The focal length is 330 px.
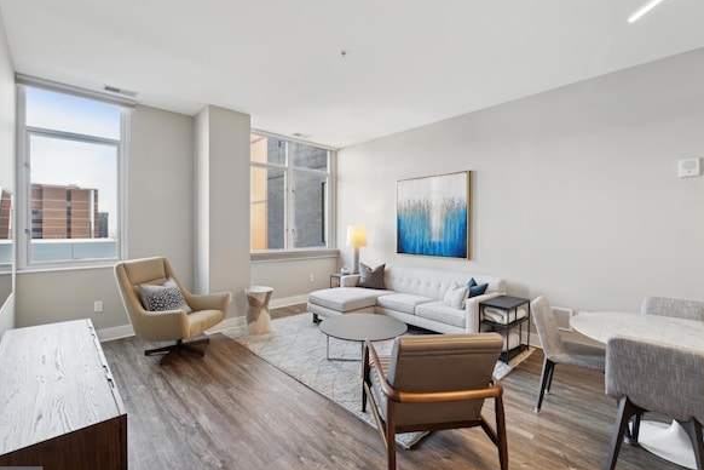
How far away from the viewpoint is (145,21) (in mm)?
2419

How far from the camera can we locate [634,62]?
3.06 metres

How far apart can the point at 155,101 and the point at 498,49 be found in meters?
3.78

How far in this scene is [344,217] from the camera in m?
6.14

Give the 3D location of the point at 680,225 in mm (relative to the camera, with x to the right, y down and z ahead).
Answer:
(2867, -79, 2922)

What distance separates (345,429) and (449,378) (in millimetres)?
934

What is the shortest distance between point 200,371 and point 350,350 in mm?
1490

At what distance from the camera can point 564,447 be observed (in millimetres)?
2043

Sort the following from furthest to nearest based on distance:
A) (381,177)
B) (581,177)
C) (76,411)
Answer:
(381,177) → (581,177) → (76,411)

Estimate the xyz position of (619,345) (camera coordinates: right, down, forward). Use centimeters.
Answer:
(141, 58, 175)

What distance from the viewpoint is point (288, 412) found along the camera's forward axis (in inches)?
94.6

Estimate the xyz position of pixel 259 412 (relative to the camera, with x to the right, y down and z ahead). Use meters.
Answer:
(-0.68, 1.30, 2.39)

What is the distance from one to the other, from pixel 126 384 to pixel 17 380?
1221mm

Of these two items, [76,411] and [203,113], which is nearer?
[76,411]

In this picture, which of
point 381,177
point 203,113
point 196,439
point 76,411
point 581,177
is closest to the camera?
point 76,411

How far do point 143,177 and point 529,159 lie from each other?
15.3 feet

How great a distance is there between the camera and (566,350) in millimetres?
2426

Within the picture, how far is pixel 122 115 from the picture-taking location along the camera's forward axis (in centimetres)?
396

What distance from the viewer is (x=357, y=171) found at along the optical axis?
19.3ft

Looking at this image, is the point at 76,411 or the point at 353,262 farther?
the point at 353,262

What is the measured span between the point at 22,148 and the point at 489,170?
17.1 feet

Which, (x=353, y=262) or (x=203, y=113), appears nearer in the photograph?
(x=203, y=113)

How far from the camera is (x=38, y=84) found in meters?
3.33
